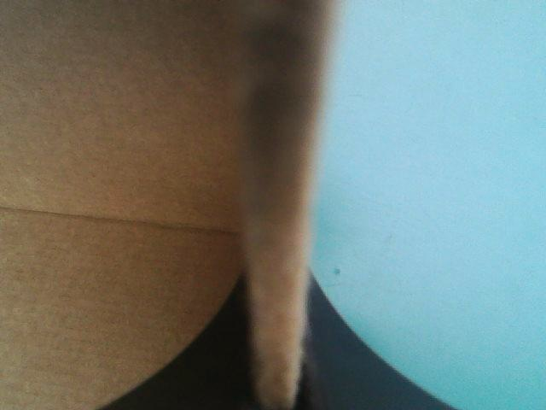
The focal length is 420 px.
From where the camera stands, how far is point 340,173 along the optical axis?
24.7cm

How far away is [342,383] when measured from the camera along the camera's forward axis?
0.218ft

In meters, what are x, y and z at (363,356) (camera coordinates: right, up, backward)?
(0.016, -0.031, -0.076)

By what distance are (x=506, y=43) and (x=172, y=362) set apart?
0.849 feet

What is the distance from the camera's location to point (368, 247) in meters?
0.249

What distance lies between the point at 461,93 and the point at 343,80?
0.069 metres

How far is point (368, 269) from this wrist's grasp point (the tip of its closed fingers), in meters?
0.140

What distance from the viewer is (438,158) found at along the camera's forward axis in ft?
0.817

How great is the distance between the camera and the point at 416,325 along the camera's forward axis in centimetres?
25.4

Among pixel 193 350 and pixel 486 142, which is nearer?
pixel 193 350

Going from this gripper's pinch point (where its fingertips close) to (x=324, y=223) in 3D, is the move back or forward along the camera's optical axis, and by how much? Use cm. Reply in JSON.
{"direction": "forward", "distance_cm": 12.4}

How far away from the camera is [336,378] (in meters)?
0.068

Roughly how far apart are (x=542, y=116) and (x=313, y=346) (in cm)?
23.8

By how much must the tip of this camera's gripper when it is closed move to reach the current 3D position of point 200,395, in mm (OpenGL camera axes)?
(-12, 2, 60)

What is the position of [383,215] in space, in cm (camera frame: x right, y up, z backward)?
(6.6, -1.8, -24.9)

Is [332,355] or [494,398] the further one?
[494,398]

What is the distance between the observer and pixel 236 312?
0.300 feet

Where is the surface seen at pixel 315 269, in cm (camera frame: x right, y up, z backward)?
(2.5, -4.9, -24.7)

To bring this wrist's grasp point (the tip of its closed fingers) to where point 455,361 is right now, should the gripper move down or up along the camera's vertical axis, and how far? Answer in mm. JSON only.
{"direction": "down", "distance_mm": 74}

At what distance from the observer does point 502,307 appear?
255mm

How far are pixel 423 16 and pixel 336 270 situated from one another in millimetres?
156

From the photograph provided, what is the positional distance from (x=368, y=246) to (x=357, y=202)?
0.088ft

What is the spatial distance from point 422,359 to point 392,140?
0.434 ft

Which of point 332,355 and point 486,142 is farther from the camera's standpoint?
point 486,142

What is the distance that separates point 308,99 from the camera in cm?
23.9
